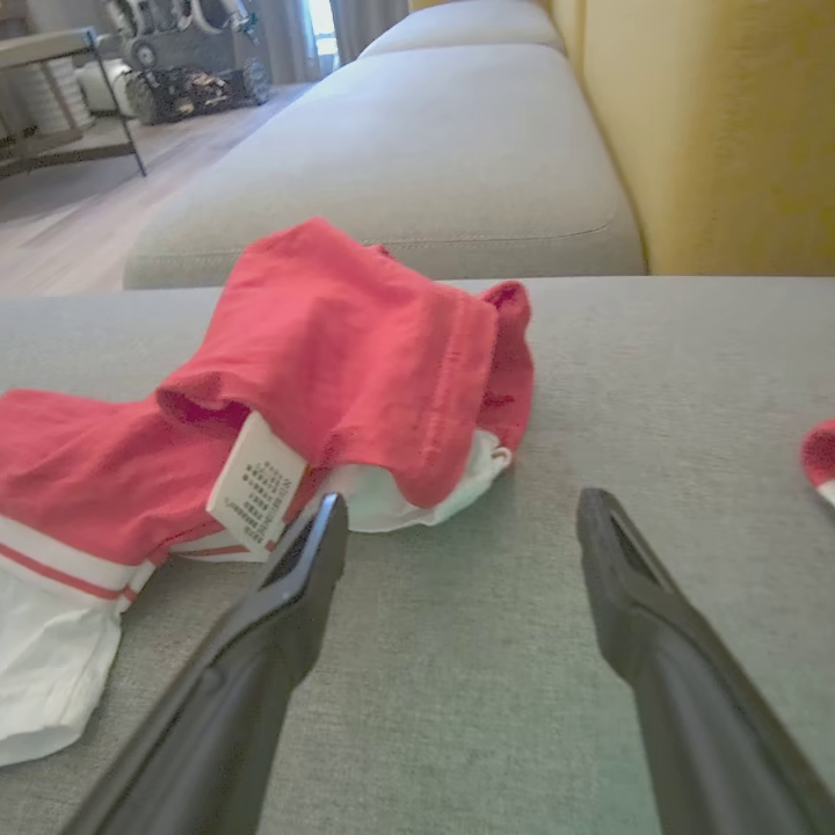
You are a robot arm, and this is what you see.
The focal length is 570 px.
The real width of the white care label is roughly 2.1 centimetres.
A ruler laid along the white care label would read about 3.1 centimetres.
